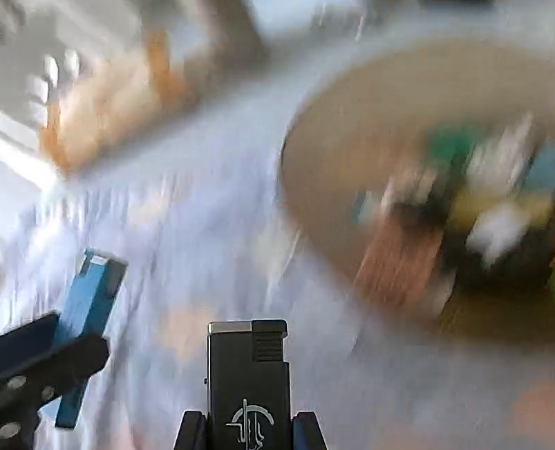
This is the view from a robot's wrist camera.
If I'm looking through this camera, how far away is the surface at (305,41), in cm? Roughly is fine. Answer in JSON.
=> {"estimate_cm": 55}
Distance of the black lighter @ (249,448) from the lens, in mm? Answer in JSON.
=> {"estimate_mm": 102}
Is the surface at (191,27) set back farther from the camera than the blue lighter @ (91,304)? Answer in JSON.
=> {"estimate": true}
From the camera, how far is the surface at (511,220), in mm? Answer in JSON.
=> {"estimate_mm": 268}
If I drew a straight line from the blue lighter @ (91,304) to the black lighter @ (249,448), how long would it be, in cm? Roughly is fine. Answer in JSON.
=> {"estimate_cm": 10}
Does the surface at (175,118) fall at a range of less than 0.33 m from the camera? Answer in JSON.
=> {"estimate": false}
